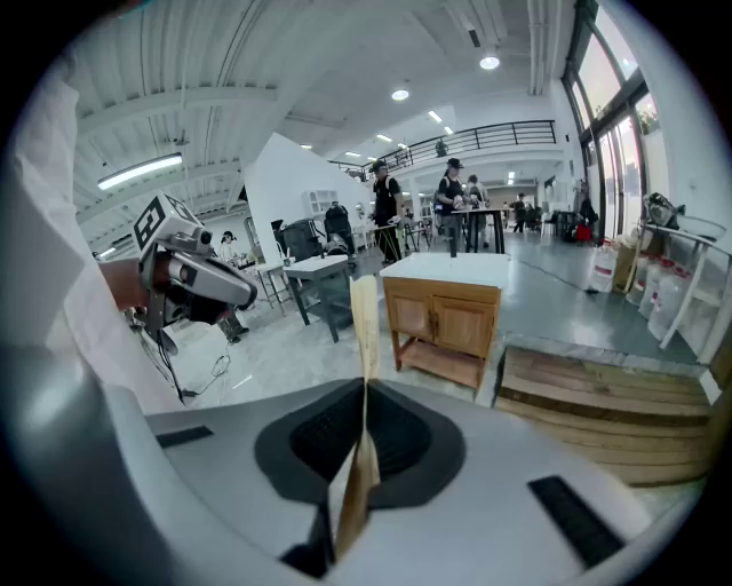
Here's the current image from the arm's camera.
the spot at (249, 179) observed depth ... 2.4 m
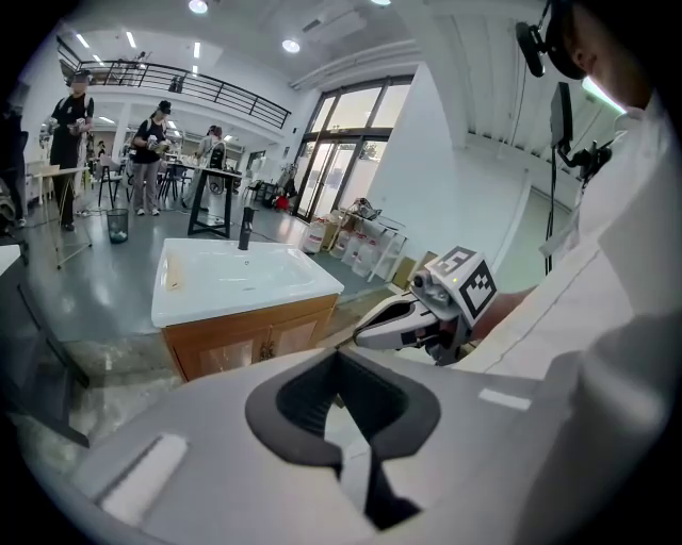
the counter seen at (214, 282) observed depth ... 0.4 m
